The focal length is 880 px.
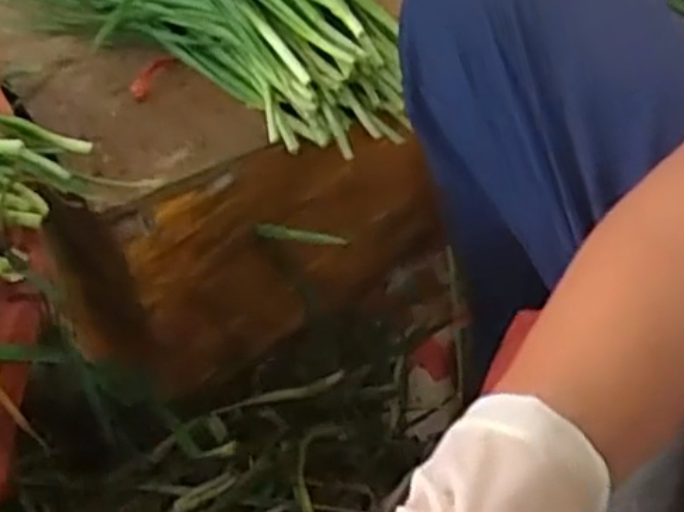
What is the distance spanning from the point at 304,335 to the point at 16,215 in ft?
1.593

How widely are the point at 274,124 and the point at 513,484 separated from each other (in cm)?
43.9

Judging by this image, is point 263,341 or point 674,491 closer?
point 674,491

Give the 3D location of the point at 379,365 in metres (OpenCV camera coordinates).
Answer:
(0.039, 0.114, 0.920)

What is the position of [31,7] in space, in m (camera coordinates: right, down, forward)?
(-0.259, -0.207, 0.735)

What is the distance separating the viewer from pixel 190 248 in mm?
708

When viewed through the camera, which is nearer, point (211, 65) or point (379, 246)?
point (211, 65)

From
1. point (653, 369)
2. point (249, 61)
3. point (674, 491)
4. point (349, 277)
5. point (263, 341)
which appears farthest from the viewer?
point (349, 277)

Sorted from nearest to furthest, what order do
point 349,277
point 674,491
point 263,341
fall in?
point 674,491, point 263,341, point 349,277

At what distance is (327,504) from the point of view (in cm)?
64.7

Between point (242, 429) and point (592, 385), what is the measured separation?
1.634 feet

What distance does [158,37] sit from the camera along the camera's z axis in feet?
2.310

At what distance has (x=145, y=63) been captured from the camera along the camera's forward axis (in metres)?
0.704

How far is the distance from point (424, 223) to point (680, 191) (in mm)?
663

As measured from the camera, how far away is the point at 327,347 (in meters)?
0.955

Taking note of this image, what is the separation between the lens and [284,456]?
692mm

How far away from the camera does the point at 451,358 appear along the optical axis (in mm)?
947

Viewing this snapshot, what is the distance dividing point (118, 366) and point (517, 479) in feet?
1.655

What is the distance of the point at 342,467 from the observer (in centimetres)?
69.9

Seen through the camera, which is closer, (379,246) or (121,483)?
(121,483)

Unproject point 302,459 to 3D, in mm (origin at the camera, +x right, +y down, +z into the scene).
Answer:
(-31, 158, 684)

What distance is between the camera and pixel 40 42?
722 mm

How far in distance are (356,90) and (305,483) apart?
0.298 m
